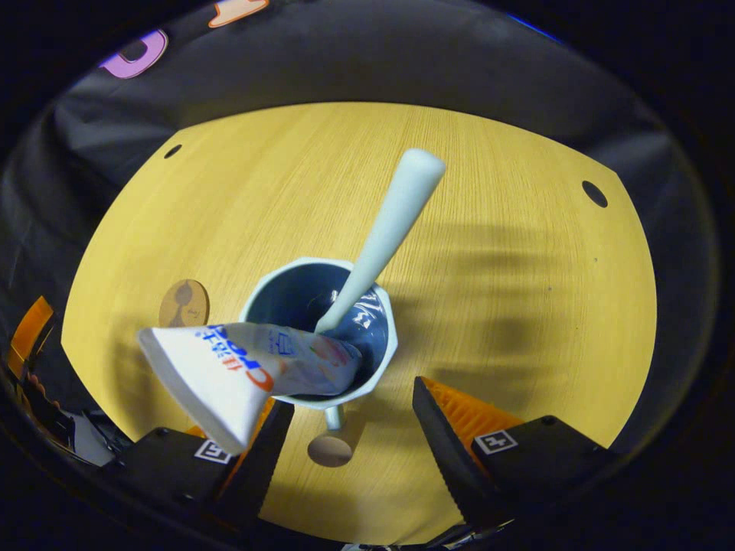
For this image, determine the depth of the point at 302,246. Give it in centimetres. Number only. 23.8
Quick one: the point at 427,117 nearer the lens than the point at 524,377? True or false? False.
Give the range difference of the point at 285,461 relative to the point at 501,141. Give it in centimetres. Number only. -12.2
